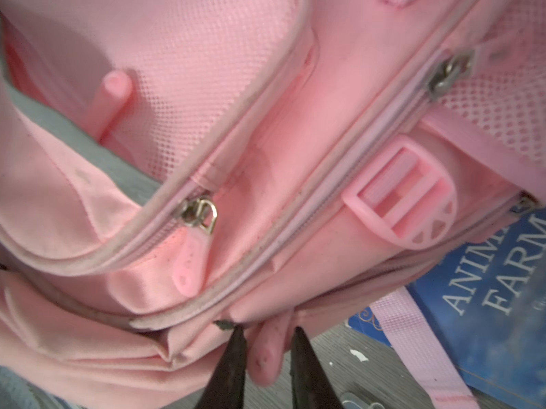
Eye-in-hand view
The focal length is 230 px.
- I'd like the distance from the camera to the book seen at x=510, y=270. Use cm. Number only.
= 12.6
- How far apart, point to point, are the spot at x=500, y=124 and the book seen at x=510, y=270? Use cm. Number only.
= 9.2
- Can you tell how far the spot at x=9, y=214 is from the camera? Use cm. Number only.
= 8.8
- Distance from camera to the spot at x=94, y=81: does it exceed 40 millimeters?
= Yes.
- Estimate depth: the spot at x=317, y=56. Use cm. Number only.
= 7.3
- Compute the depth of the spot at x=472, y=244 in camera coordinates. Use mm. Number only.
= 128
